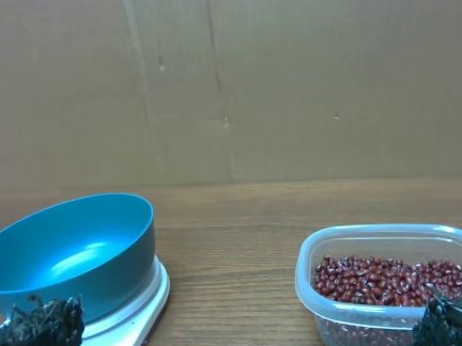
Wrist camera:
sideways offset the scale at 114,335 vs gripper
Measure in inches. 5.0 inches left
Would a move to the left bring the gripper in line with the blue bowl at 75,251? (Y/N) Y
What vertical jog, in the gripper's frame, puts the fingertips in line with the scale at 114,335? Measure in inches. 7.1 inches down
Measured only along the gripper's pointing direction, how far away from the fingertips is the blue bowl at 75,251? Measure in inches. 10.3 inches
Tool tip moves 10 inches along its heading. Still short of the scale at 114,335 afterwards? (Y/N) N
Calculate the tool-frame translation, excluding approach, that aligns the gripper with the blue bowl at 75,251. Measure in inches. 8.3 inches left / 6.3 inches down
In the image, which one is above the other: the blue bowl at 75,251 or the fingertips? the blue bowl at 75,251
